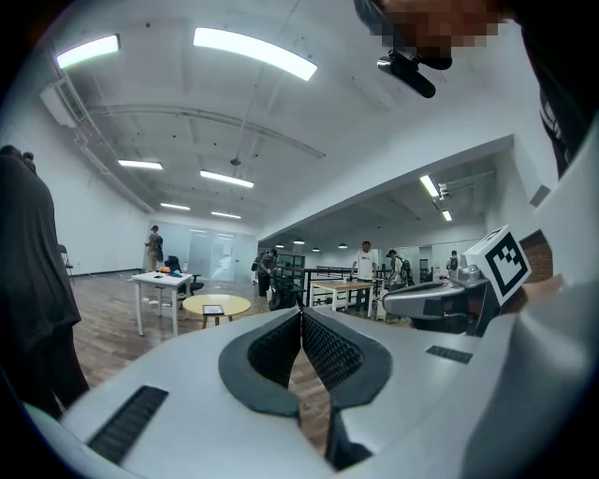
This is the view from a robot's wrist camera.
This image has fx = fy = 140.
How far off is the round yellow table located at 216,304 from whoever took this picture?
108.2 centimeters from the camera.
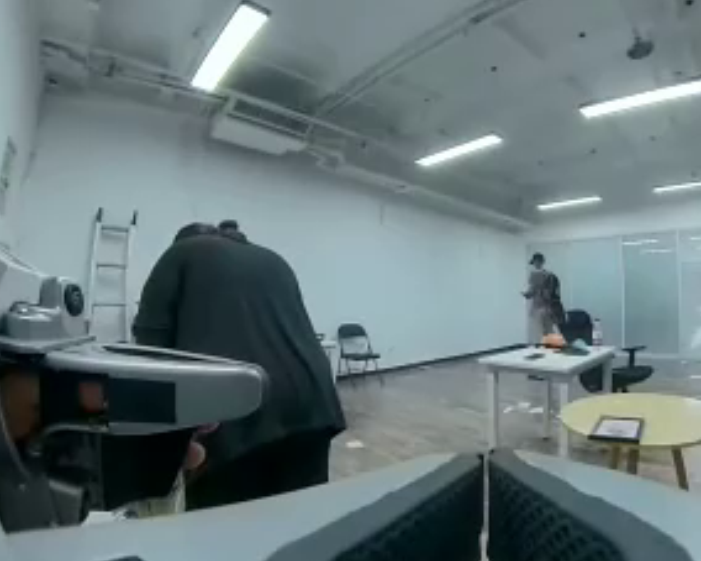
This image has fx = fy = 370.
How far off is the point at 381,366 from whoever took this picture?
562.4 centimeters from the camera.
